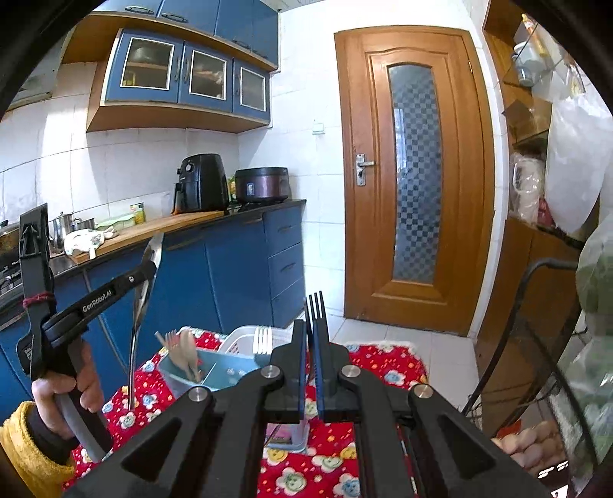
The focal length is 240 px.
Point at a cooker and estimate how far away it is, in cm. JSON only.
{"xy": [263, 184], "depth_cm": 119.8}
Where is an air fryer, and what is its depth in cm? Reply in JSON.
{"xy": [201, 184], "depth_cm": 94.2}
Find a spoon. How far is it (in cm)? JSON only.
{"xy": [142, 295], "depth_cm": 20.5}
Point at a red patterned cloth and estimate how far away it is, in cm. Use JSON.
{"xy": [383, 364], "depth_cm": 41.2}
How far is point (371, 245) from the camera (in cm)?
132.9
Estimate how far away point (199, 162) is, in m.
0.91
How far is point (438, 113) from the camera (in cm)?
90.8
